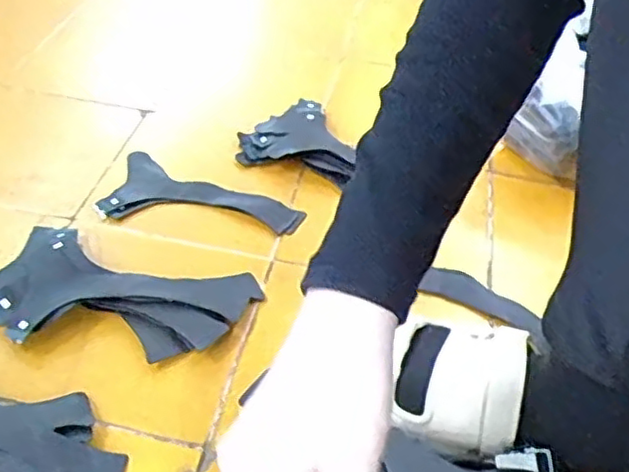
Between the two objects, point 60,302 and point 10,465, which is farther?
point 60,302

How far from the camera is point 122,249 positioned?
0.611 metres

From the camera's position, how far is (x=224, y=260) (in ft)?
1.995

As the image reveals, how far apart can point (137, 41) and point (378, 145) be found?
1429 millimetres

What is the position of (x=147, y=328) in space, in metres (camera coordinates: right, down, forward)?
(-0.136, 0.075, 0.541)

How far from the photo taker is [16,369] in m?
0.506

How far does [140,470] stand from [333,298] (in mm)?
245

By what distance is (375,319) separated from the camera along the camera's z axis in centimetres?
28.5

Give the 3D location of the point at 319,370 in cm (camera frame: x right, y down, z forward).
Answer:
(0.2, 5.9, 29.4)

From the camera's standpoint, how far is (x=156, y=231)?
2.096ft

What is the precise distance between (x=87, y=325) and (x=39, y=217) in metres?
0.151

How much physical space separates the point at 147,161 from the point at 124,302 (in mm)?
198

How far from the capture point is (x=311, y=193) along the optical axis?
0.694 m

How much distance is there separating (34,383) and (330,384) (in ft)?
1.005

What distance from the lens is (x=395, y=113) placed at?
1.099ft

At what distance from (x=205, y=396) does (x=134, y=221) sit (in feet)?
0.699

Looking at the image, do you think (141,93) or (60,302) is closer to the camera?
(60,302)

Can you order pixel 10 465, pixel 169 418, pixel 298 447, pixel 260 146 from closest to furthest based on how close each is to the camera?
pixel 298 447 < pixel 10 465 < pixel 169 418 < pixel 260 146

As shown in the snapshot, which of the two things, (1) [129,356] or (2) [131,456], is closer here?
(2) [131,456]

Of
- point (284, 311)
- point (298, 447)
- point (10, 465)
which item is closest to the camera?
point (298, 447)

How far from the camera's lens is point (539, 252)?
0.707 metres

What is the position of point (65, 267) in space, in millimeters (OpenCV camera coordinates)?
(-212, 27, 563)

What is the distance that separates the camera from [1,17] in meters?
1.058
